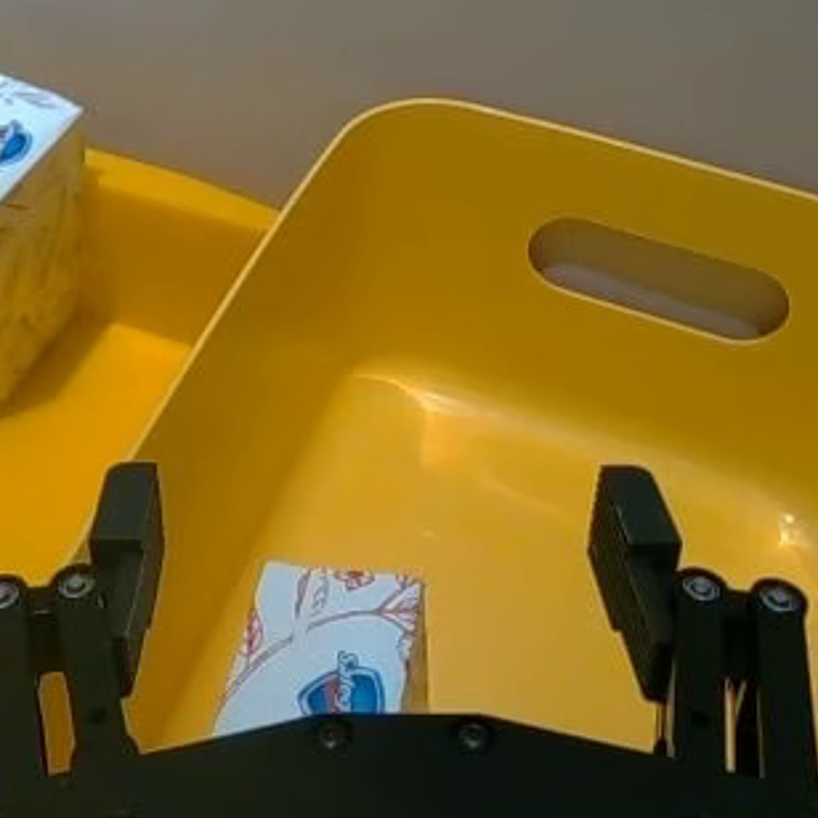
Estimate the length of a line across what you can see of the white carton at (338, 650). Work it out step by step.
Actual size ≈ 3.7 cm
Edges: (239, 647), (422, 653)
Size in the image = √((422 - 239)² + (653 - 647)²) = 183 px
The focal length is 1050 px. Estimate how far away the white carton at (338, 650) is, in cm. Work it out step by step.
Depth = focal length × actual size / size in the image = 1050 × 3.7 / 183 = 21.2 cm
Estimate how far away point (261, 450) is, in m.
0.311
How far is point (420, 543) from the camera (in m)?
0.342
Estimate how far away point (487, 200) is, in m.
0.328
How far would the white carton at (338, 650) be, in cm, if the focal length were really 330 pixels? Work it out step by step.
Depth = focal length × actual size / size in the image = 330 × 3.7 / 183 = 6.7 cm
